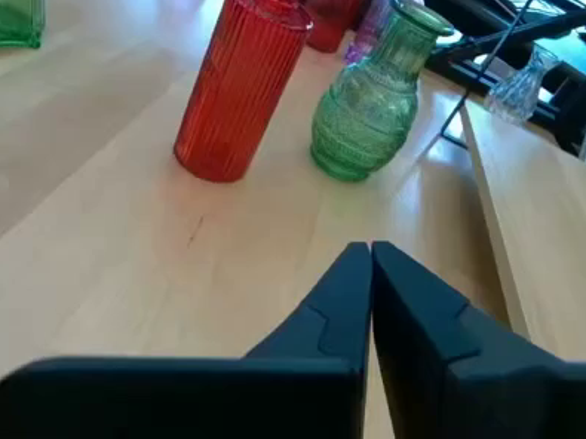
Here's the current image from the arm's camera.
For the fingertips to meet the red vase located at (263, 28), what sideways, vertical and forward/back shift is required? Round it. -> Left by 4 cm; up by 4 cm; forward by 17 cm
Tell me how much farther the gripper must advance to line up with the green vase located at (365, 113). Round it. -> Approx. 24 cm
